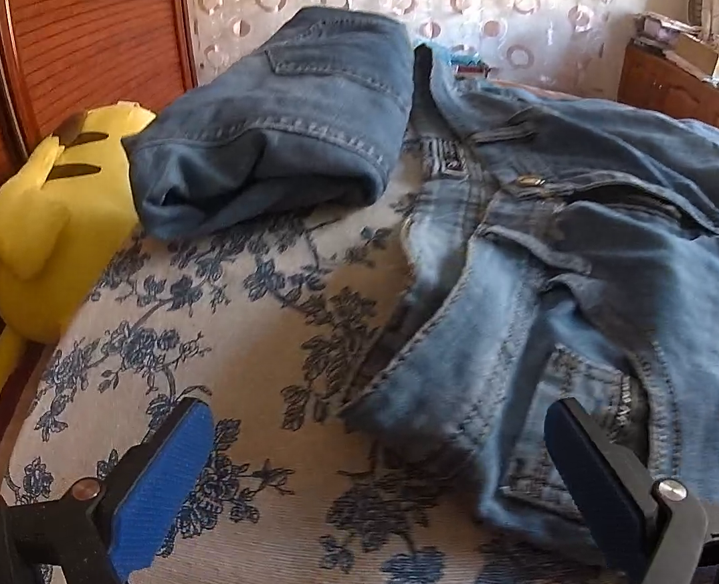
the spot at pixel <65, 354> z-depth: 159 mm
floral bed cover position in the image: <254, 377>
